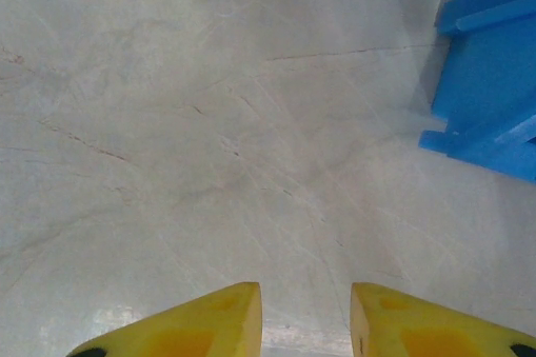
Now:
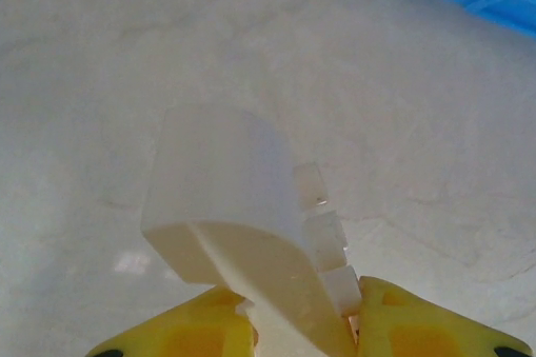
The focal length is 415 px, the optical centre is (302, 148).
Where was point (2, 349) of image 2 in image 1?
out of view
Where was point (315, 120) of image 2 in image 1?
[356, 261]
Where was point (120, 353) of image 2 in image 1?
on the gripper
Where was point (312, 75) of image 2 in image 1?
[353, 222]
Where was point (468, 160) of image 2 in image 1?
[489, 282]
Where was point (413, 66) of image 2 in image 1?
[441, 206]
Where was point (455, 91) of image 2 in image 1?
[477, 224]
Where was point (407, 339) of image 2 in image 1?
on the gripper
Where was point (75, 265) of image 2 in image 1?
out of view
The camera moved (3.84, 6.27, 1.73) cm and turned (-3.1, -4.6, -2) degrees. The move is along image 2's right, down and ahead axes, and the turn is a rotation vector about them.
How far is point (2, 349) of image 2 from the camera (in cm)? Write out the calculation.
Same point in image 1: out of view, so can't triangulate
Depth ≈ 20.4 cm
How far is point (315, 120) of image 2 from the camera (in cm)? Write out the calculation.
Same point in image 1: (356, 261)
Lens distortion: small
Without the rotation = (356, 261) rotated by (3.1, 4.6, 2) degrees = (386, 241)
Shift in y = 241 - 120 = 121 px
Pixels from centre = 241 - 148 = 93 px
Depth = (focal length * move down - pixels from centre * move ahead) / shift = (415 * 6.27 - 93 * 1.73) / 121 = (2602.05 - 160.89) / 121 = 2441.16 / 121 = 20.2 cm
